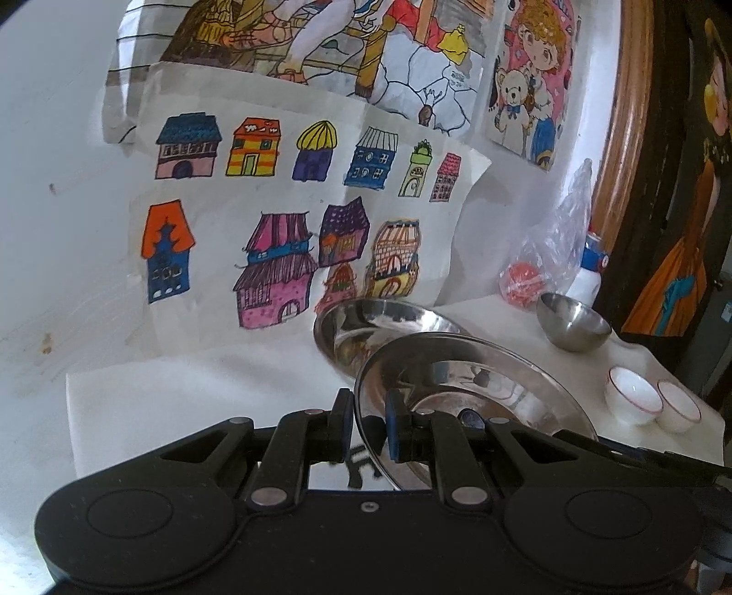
Q: Report the point-to-point distance between the surface at (220, 407) and the surface at (342, 66). Measure in meters. Leave out the unit.
A: 0.289
Q: Which one is less deep in the scene, the surface at (343, 39) or the surface at (218, 449)?
A: surface at (218, 449)
Q: depth of the surface at (338, 142)
Measure in meters. Leave out the unit.
A: 0.265
Q: Kindly provide the distance between the surface at (338, 142) and the surface at (84, 379). Measure in meters. Leave out the unit.
A: 0.290
Q: What depth does the camera see the surface at (342, 66) at (meters)? Leave out the unit.
A: 0.230
Q: Is the surface at (361, 175) in front of the surface at (84, 379), as seen from the camera?
A: no
Q: How much distance separates the camera from the surface at (220, 407) (meters)? Leave out the unit.
A: 0.230
Q: Measure the straight-line distance from the surface at (343, 39) to the surface at (361, 175). Measure in meters. Leave out the unit.
A: 0.130
